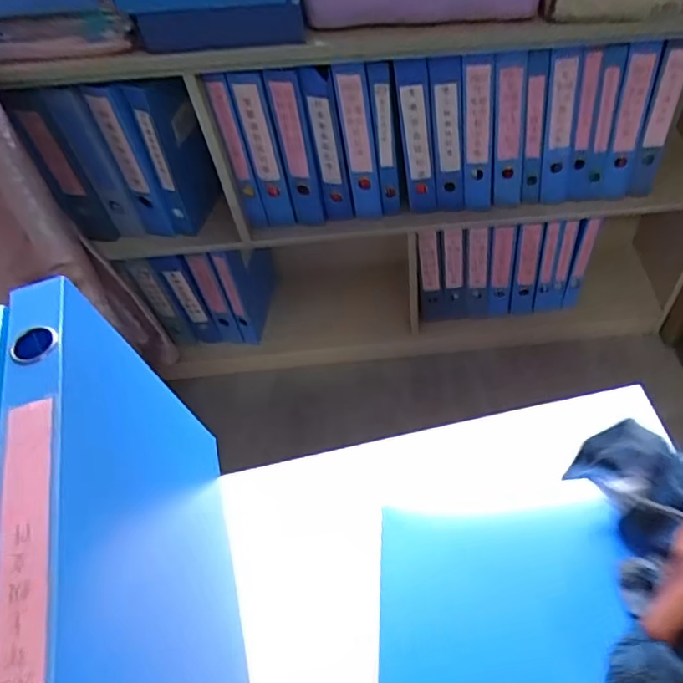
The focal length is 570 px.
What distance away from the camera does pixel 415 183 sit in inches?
47.77

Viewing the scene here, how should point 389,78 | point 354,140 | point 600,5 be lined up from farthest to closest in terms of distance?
point 354,140 → point 389,78 → point 600,5

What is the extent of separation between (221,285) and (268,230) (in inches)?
7.68

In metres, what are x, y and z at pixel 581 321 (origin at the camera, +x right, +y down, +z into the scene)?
(0.682, -0.052, 1.525)

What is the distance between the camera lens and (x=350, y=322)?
1487 mm

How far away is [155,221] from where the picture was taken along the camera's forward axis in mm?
1264

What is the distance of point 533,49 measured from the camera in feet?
3.18

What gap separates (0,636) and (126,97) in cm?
95.6

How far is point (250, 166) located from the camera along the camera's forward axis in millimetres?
1167

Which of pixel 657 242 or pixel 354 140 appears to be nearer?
pixel 354 140

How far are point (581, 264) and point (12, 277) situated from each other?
1155 millimetres

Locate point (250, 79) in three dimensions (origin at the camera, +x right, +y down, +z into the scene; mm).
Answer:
(-133, -413, 1024)

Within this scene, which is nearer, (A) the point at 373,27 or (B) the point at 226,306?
(A) the point at 373,27

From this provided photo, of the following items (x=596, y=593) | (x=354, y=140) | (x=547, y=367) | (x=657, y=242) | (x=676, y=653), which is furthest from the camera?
(x=547, y=367)

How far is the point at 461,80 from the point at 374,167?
0.749ft

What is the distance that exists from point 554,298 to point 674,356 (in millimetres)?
429

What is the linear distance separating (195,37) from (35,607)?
0.89m

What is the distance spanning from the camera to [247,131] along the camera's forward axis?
3.644 feet

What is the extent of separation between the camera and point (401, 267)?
1583 millimetres

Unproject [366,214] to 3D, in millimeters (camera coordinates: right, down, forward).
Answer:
(68, -263, 1272)

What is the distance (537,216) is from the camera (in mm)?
1229

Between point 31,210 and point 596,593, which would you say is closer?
point 596,593

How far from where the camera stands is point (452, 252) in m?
1.31
